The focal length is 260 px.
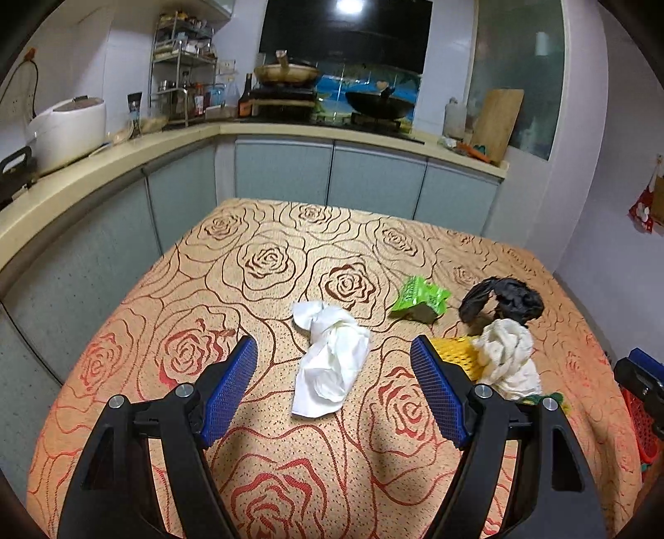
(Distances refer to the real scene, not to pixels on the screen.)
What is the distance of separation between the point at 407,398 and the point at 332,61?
4.913 feet

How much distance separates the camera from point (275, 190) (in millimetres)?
928

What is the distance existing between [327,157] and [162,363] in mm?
862

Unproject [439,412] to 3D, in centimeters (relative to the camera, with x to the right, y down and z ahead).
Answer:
(4.0, 5.1, 7.9)

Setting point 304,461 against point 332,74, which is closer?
point 304,461

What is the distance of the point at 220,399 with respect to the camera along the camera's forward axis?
7.3 cm

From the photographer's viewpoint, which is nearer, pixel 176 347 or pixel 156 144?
pixel 176 347

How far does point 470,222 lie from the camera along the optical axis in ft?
3.34

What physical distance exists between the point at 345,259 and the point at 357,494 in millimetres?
254

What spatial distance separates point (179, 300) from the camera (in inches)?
8.74

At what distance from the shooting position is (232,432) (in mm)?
136

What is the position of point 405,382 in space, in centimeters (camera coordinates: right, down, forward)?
(5.8, 8.5, 18.5)

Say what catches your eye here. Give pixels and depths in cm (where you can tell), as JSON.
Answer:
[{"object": "black plastic bag", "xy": [502, 299], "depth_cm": 19.0}, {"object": "rice cooker", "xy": [66, 128]}, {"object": "yellow foam net", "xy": [453, 356]}, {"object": "rose-patterned tablecloth", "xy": [265, 257], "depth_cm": 30.0}, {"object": "green wrapper", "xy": [420, 296], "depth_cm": 22.9}, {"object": "kitchen counter", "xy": [123, 153]}]

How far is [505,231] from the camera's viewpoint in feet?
2.94

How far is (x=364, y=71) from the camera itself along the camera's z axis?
1057 mm

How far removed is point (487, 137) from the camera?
90.0 centimetres

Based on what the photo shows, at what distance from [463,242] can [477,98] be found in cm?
123.9
